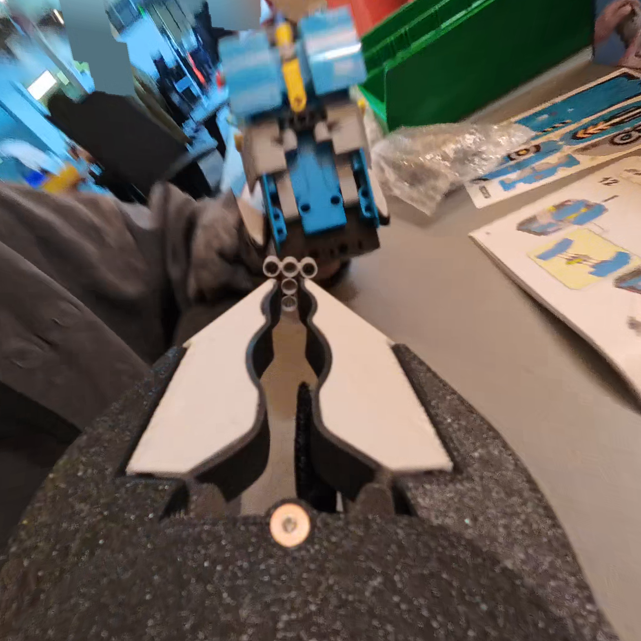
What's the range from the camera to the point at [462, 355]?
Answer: Approx. 24.4 cm
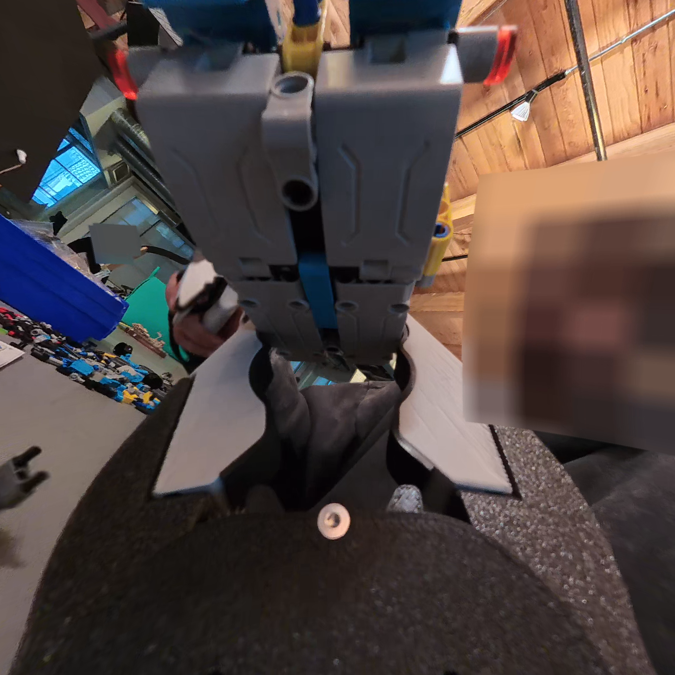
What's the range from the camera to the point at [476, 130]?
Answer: Approx. 229.8 cm
